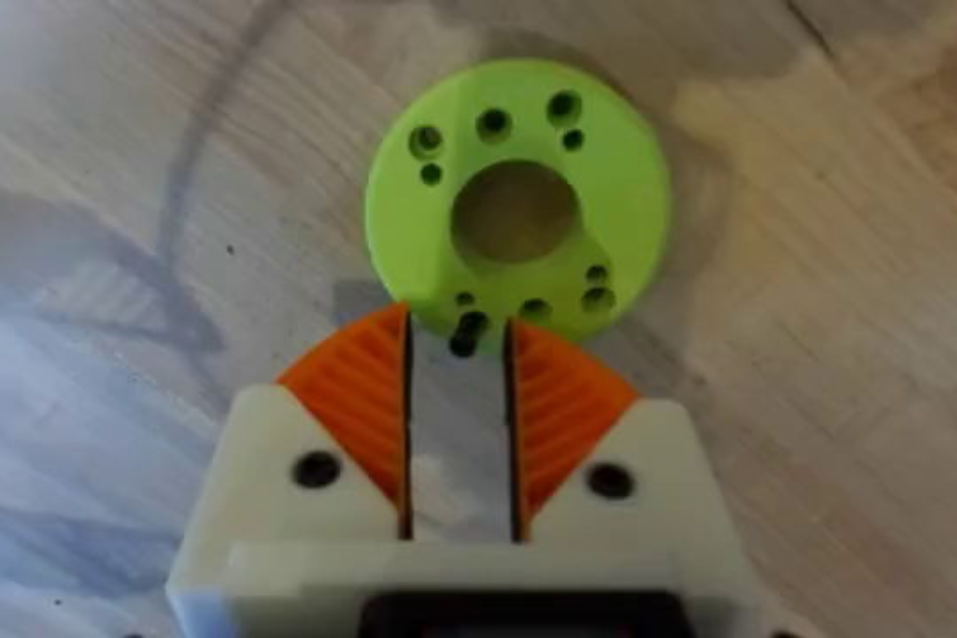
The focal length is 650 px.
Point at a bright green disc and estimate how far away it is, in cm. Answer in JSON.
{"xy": [626, 195], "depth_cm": 18.1}
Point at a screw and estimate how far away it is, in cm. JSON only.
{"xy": [466, 332], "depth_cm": 20.3}
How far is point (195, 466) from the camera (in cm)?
25.4
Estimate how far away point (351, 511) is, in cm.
13.2
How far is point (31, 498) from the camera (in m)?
0.267
